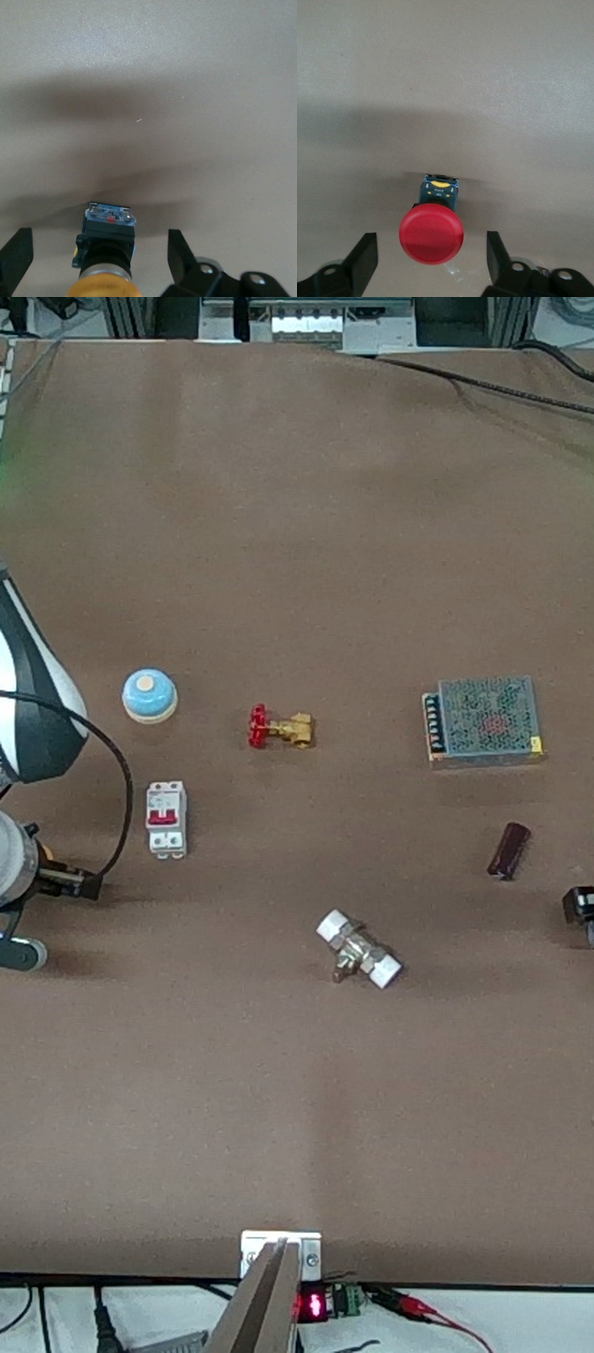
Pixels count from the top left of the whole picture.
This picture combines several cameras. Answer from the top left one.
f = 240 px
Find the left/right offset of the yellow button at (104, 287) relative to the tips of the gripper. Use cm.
Close to 0.4 centimetres right.

